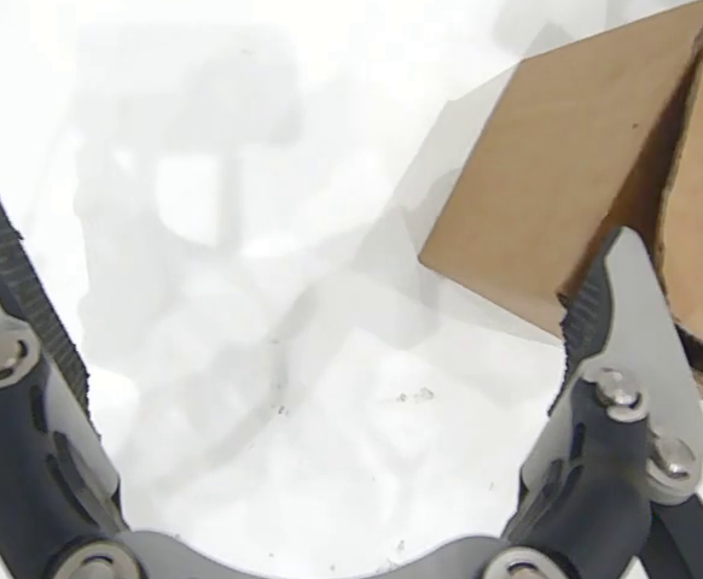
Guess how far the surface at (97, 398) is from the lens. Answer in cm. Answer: 17.9
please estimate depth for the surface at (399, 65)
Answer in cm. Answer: 18.9
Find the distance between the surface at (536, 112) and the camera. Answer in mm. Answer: 173
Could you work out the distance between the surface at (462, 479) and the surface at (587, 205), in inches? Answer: 4.8
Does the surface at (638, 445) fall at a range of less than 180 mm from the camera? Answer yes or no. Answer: yes
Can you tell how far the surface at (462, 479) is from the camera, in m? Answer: 0.219
